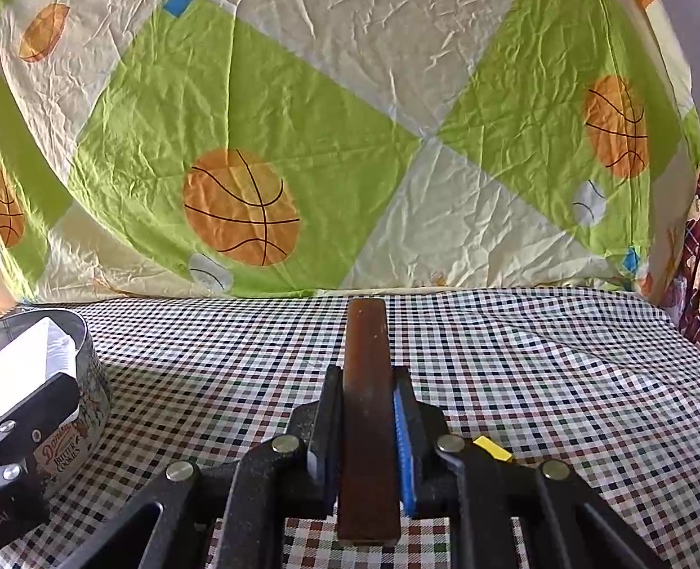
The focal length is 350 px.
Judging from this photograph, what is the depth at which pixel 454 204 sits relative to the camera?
41.9 cm

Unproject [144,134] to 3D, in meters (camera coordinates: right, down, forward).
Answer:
(-0.276, -0.200, 0.371)

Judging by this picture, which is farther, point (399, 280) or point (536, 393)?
point (399, 280)

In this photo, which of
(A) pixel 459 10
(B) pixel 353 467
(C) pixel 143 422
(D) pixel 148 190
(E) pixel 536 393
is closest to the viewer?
(B) pixel 353 467

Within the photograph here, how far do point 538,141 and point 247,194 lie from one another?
0.385 meters

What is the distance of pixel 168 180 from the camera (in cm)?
39.8

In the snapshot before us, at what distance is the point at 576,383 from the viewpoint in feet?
0.846

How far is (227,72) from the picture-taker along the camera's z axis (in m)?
0.351

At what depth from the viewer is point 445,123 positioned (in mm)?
381

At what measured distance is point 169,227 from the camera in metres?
0.427

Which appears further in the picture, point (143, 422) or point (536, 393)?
point (536, 393)

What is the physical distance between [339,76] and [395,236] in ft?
0.705

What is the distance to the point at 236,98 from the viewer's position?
1.193 ft

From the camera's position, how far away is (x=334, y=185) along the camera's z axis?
0.410 meters

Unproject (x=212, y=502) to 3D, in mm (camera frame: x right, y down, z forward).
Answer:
(-31, 48, 61)

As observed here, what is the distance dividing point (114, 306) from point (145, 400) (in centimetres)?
29.3

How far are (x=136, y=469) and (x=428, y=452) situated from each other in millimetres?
223
